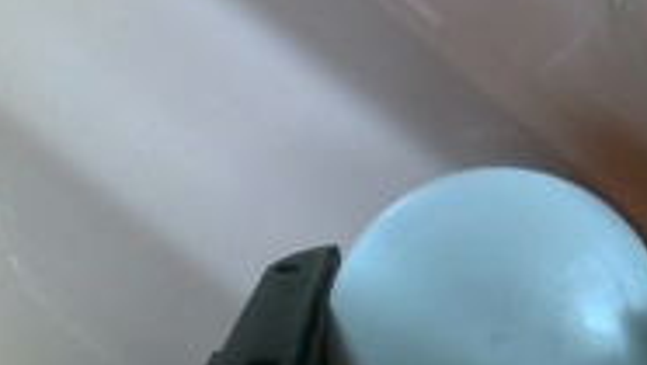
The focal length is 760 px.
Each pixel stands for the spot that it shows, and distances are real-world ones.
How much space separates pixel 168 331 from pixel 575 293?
0.319 feet

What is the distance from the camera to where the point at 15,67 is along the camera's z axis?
0.518 ft

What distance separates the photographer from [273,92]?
0.149 metres

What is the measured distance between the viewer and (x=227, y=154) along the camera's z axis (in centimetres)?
15.2

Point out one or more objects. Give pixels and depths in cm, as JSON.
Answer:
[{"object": "pale blue ball", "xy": [495, 342], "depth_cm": 8.2}]

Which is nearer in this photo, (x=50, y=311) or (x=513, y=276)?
(x=513, y=276)

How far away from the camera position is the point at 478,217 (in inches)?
3.35

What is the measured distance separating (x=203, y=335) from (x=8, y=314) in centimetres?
4.0

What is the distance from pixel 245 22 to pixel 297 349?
0.086 meters

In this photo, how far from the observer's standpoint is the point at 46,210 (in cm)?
15.8

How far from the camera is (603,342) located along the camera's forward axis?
0.263 feet

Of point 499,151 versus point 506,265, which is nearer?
point 506,265

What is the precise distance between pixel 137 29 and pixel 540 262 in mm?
100

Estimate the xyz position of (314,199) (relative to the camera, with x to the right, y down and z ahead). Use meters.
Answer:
(-0.001, 0.004, 0.149)

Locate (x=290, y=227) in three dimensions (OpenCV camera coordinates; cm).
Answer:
(-0.6, 0.9, 15.1)

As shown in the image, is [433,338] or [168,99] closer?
[433,338]

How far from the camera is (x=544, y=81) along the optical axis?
14.0 centimetres

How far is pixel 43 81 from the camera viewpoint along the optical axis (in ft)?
0.515
